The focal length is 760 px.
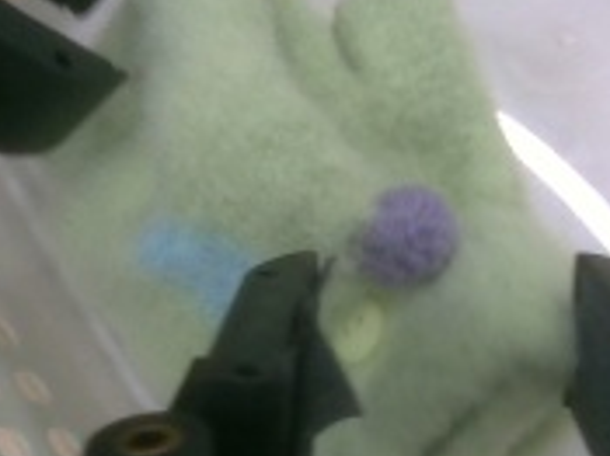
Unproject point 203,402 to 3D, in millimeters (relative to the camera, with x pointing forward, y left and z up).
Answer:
(70, 9, -16)

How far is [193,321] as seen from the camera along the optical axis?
110mm

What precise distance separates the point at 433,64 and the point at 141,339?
6.5 cm

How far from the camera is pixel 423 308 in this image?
104 mm

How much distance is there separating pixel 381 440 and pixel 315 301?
0.089 ft

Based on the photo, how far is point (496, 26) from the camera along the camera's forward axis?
17.7 cm

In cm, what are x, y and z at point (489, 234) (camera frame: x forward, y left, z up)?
(10.4, -2.6, -0.1)

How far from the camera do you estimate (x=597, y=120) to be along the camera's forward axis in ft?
0.536

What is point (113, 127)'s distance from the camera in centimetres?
13.7

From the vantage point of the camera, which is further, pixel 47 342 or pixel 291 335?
pixel 47 342

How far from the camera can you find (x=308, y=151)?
0.101 metres

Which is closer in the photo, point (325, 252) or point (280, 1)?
point (325, 252)

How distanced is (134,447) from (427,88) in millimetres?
81

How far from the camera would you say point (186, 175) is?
10.8 cm

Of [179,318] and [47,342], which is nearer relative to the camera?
[179,318]

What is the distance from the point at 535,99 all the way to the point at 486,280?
8.5 centimetres

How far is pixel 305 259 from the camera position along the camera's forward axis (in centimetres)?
9.7

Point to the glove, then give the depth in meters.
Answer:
(301, 172), 0.100 meters
